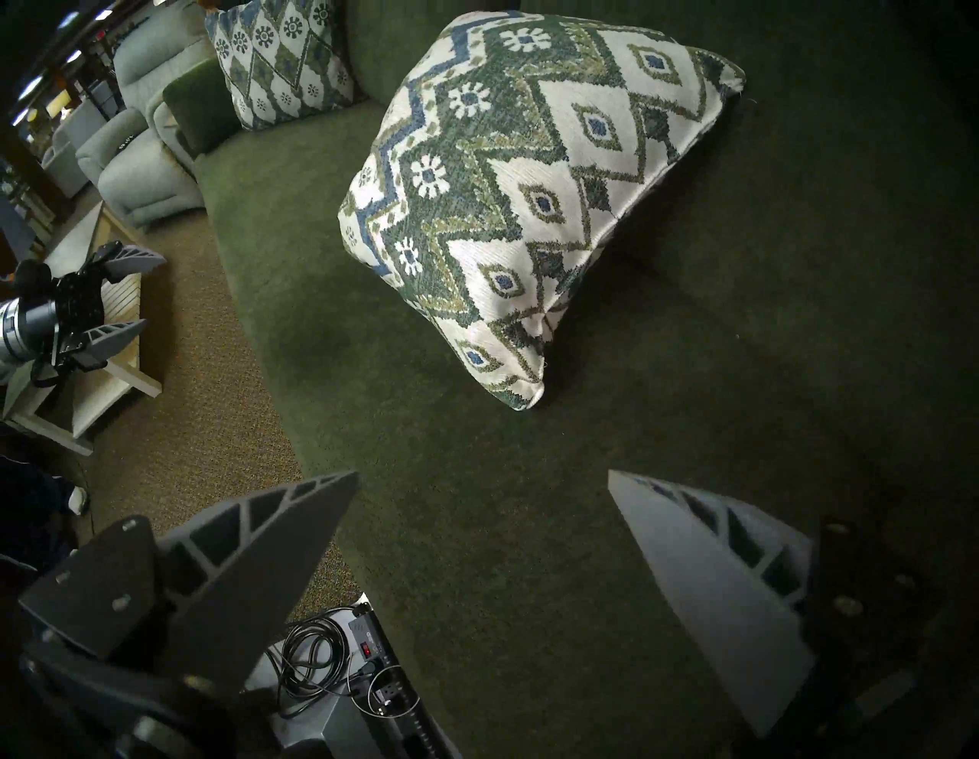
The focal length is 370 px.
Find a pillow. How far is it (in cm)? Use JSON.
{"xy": [528, 130], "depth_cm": 30.6}
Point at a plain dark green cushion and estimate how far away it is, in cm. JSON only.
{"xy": [199, 98], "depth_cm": 89.3}
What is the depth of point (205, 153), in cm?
103.9
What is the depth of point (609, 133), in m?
0.302
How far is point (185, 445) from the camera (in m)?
1.176
